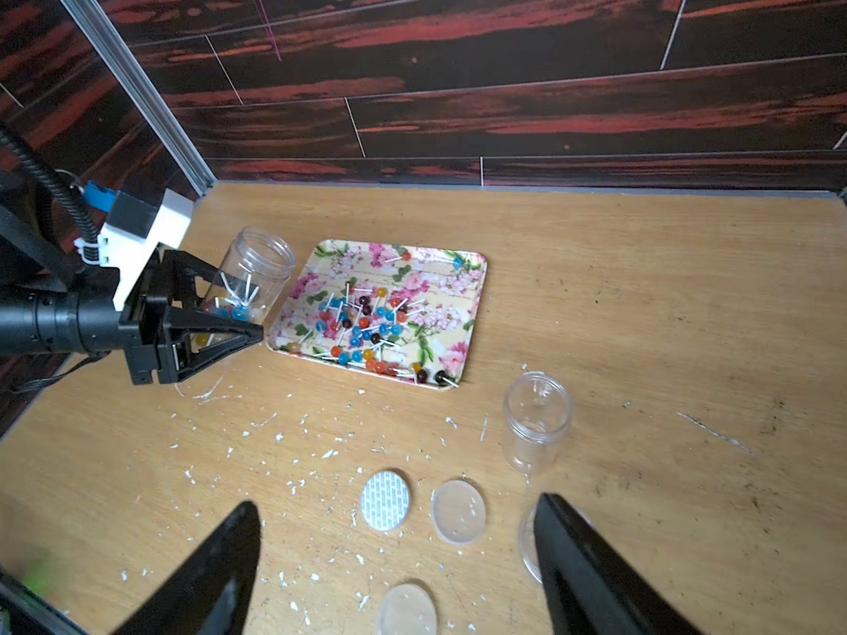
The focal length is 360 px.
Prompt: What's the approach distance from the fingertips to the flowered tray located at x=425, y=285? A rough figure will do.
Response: 43 cm along the approach axis.

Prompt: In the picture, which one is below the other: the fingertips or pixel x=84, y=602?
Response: Pixel x=84, y=602 appears below the fingertips in the picture.

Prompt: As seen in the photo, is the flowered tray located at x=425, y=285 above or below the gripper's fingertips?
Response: In the photo, the flowered tray located at x=425, y=285 is above the gripper's fingertips.

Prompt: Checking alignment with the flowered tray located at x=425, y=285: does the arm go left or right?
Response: right

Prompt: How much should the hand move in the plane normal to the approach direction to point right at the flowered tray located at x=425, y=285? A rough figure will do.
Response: The gripper should go 5 cm right and 11 cm down.

